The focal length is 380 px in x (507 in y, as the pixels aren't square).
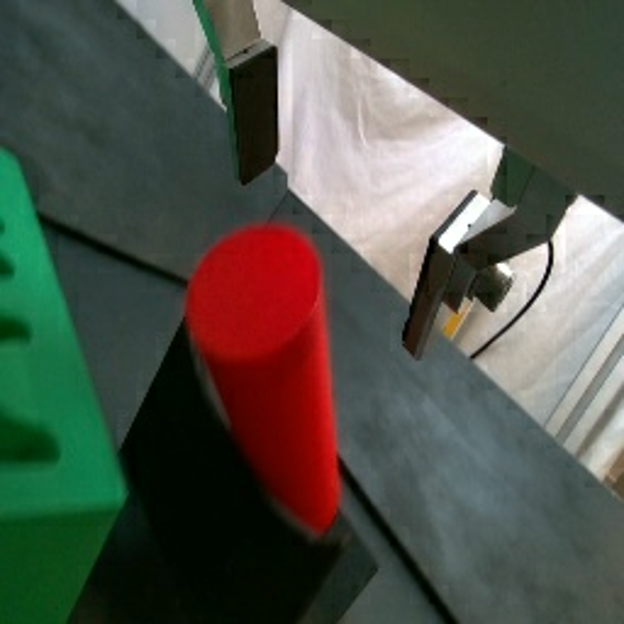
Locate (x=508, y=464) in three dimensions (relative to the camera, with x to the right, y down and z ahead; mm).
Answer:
(209, 115, 388)

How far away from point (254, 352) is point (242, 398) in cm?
1.9

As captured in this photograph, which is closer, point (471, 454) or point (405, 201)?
point (471, 454)

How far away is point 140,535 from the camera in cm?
18.5

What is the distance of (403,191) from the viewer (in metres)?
0.666

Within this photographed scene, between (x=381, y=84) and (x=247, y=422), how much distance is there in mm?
722

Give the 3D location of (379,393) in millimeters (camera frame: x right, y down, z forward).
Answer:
(84, 67, 429)

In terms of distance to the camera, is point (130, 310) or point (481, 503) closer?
point (130, 310)

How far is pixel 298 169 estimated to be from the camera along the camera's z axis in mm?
806

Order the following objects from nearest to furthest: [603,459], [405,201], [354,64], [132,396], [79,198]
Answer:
[132,396]
[79,198]
[603,459]
[405,201]
[354,64]

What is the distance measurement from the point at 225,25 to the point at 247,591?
16.1 cm

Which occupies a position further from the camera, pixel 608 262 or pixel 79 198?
pixel 608 262

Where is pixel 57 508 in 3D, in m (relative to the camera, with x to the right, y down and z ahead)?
(-0.071, 0.042, 0.108)

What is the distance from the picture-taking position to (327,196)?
0.757 meters

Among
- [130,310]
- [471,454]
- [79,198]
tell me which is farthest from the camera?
[471,454]

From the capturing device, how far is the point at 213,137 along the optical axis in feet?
1.681

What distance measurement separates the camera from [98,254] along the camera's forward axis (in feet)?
1.213

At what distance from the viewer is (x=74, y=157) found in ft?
1.165

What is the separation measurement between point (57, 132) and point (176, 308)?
16.2cm

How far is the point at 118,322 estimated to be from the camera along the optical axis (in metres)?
0.306

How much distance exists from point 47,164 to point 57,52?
0.083m

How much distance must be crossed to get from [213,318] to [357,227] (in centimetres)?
58.9

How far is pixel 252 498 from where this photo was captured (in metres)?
0.163
